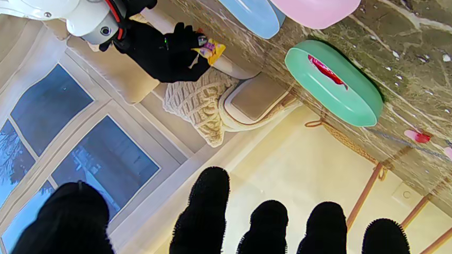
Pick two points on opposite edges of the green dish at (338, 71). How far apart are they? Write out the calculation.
Actual size ≈ 12.1 cm
Edges: (295, 46), (377, 121)
Size in pixels = √((377 - 295)² + (121 - 46)²) = 111 px
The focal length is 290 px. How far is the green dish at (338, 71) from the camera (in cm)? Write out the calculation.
Depth = focal length × actual size / size in pixels = 290 × 12.1 / 111 = 31.6 cm
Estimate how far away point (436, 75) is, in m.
0.213
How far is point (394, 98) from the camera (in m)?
0.290
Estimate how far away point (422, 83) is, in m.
0.234
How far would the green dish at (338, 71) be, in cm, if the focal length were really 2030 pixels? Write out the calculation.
Depth = focal length × actual size / size in pixels = 2030 × 12.1 / 111 = 221.3 cm
